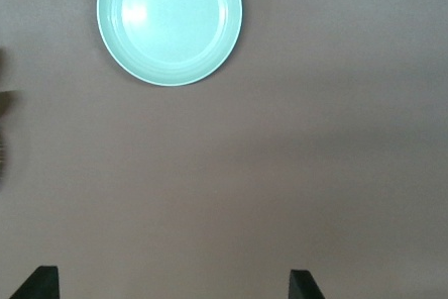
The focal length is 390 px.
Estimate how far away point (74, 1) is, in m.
0.549
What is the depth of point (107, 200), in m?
0.629
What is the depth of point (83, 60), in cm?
57.1
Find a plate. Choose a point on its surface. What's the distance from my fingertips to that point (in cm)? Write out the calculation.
Where the fingertips would meet: at (174, 291), depth: about 16.4 cm
Plate: at (170, 7), depth: about 55.1 cm
Ahead = object depth - fingertip depth = 55.1 - 16.4 = 38.7 cm
Right of the fingertips: about -3.0 cm
Down from the fingertips: about -25.4 cm
Total distance = sqrt(ahead^2 + right^2 + down^2) = sqrt(38.7^2 + (-3.0)^2 + (-25.4)^2) = 46.4 cm
